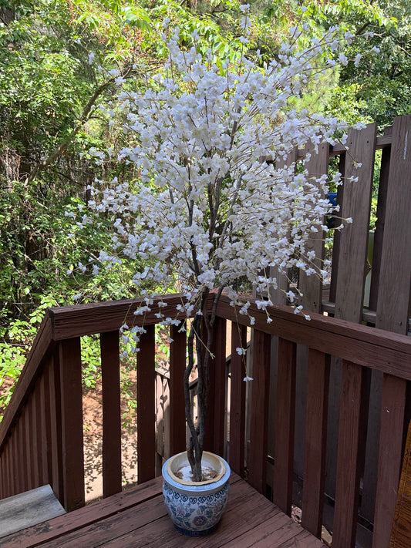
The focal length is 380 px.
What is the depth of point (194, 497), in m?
1.174
